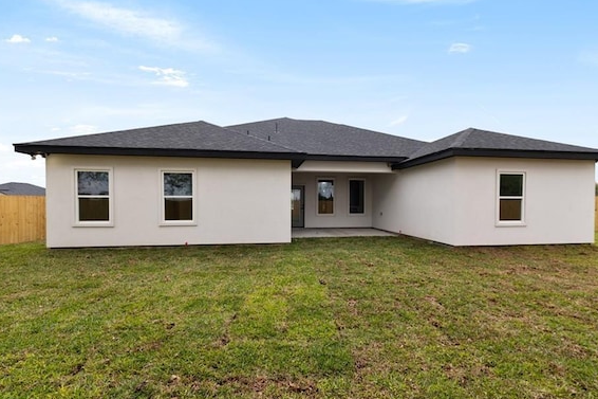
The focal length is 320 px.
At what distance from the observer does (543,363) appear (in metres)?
2.82

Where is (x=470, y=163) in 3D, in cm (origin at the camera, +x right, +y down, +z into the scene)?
(493, -103, 898)

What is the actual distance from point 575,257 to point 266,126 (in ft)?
40.8

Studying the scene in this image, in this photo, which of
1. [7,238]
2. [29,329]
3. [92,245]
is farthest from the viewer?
[7,238]

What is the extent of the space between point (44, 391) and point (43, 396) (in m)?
0.08

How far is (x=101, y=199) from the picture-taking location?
8943mm

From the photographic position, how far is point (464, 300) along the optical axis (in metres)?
4.59

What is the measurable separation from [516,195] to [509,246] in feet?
4.98

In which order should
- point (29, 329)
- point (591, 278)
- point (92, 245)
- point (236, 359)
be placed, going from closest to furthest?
point (236, 359)
point (29, 329)
point (591, 278)
point (92, 245)

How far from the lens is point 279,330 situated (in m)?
3.54

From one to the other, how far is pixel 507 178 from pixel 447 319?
718 centimetres

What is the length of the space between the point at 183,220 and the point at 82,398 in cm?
717

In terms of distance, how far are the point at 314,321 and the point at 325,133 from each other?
11.5m

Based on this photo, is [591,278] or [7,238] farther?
[7,238]

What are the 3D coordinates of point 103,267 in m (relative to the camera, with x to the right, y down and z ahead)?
(-4.12, 1.43, 6.74)

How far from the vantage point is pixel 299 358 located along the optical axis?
295cm

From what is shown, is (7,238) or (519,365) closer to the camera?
(519,365)

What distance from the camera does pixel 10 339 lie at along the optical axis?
3348 mm

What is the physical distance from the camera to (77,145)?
8.44 meters

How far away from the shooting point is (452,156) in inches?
344

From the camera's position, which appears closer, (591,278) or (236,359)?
(236,359)

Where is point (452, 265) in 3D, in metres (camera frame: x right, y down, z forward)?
(3.40, 1.45, 6.88)

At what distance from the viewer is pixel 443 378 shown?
2.60 m
